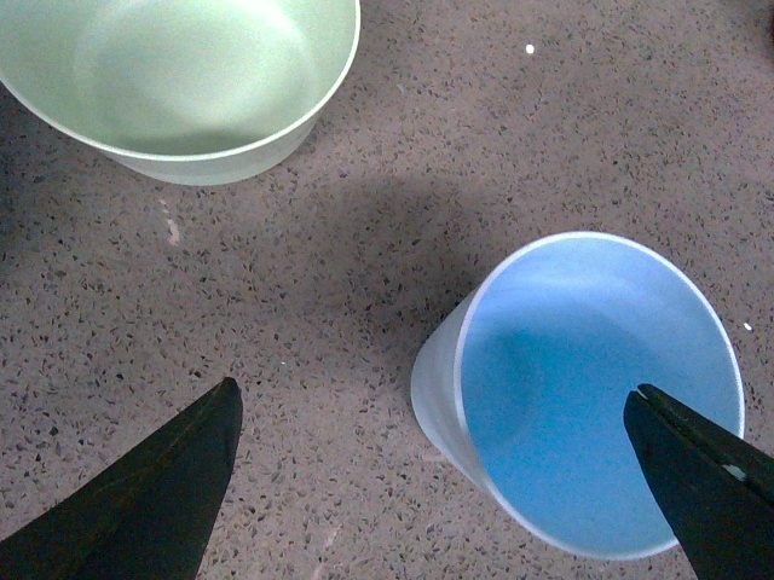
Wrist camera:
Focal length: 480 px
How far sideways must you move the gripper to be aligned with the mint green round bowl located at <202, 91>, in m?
Left by 0.084 metres
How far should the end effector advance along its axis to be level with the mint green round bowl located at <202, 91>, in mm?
135 millimetres
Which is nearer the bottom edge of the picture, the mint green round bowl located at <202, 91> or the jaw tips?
The jaw tips
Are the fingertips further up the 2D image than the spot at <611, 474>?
Yes
